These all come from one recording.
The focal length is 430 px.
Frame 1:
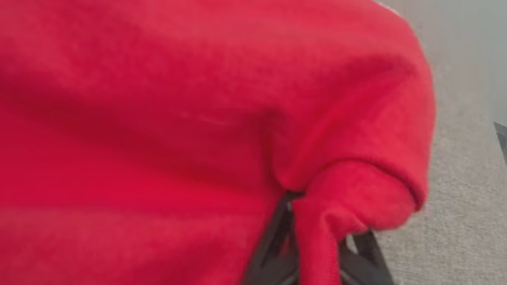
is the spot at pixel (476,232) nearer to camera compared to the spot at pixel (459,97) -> Yes
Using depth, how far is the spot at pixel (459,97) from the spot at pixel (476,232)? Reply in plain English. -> I'd say 0.094 metres.
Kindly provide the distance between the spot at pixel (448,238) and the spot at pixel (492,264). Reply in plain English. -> Estimated: 0.026 metres.
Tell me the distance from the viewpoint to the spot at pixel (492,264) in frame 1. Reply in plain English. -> Somewhere near 0.181 metres.
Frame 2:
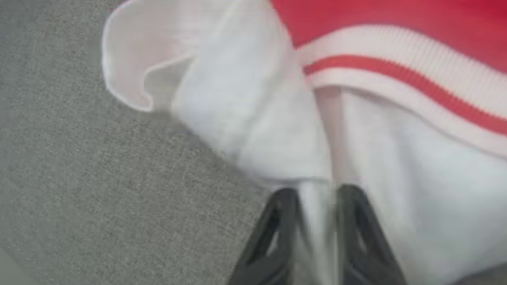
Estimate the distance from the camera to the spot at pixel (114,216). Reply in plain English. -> Roughly 0.206 metres from the viewpoint.
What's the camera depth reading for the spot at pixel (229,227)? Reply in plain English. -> Maybe 0.168 metres.
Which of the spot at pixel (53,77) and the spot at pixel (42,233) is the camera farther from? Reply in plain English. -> I'd go with the spot at pixel (53,77).
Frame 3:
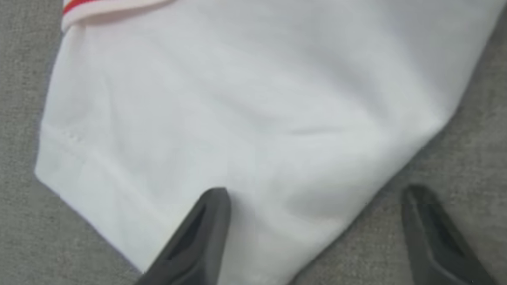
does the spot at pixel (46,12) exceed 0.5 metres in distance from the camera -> No
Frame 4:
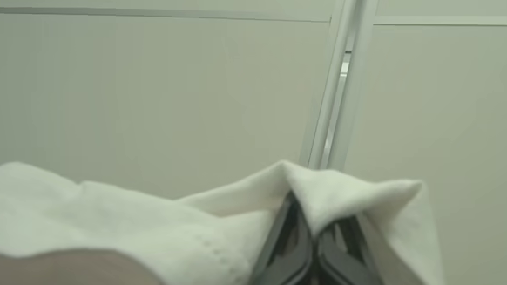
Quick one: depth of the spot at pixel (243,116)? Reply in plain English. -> Approximately 0.818 metres.
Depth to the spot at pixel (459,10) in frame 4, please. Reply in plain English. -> It's roughly 0.710 metres from the lens.
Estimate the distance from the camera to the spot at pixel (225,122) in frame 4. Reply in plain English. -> I'd estimate 0.829 metres.
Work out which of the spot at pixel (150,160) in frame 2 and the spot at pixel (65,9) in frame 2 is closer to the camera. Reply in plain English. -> Should be the spot at pixel (150,160) in frame 2.
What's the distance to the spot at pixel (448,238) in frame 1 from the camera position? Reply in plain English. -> Maybe 0.179 metres.
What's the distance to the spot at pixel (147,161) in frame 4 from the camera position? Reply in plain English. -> Somewhere near 0.863 metres.
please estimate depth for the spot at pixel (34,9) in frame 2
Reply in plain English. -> It's 0.334 metres away.
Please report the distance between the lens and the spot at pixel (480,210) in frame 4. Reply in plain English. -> 0.592 metres or so.
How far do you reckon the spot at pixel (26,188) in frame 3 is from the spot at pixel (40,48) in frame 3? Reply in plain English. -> roughly 0.063 metres
